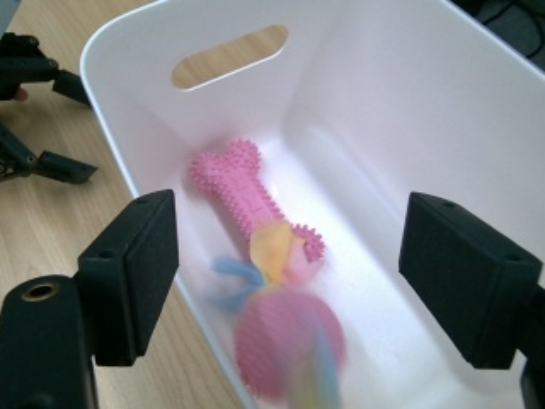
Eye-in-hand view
Pick the farther one: the pink bone at x=240, y=193 or the surface at x=484, y=188.
the pink bone at x=240, y=193
Tell me how far into the scene the surface at x=413, y=150 sits, measured from the camera.
25.7 centimeters
Does the white tub at x=496, y=128 sit beyond the 44 centimeters mark from the camera? (yes/no)
no
distance camera the surface at x=261, y=283
25.6 centimeters
depth check: the surface at x=142, y=295 vs the surface at x=542, y=227, which is farther
the surface at x=542, y=227
Roughly how far is the surface at x=11, y=280 from the white tub at x=496, y=128 in the actual scene?
32.8 centimeters
Checking: how far is the surface at x=351, y=97 from my camera right now?
28.2 centimeters
Depth reading at the surface at x=11, y=280?
25.9 centimeters
